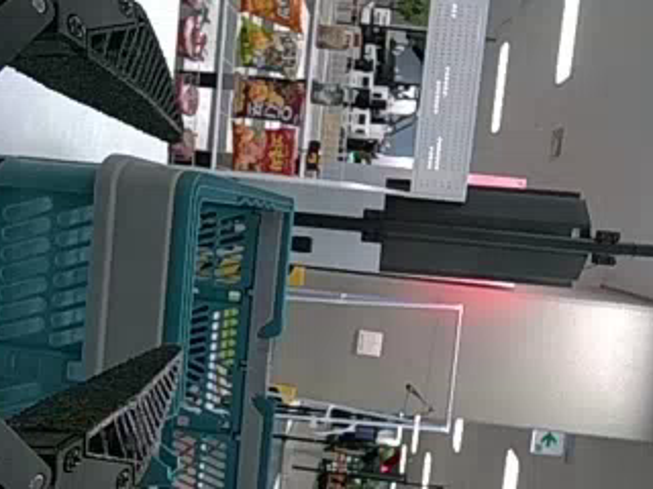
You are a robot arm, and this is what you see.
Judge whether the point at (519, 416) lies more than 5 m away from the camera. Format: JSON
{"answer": false}
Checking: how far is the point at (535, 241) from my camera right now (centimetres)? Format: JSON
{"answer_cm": 142.2}
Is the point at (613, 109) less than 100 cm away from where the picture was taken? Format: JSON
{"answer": false}
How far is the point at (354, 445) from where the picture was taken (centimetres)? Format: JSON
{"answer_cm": 348.0}
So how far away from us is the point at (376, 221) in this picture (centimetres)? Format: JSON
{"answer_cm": 148.4}
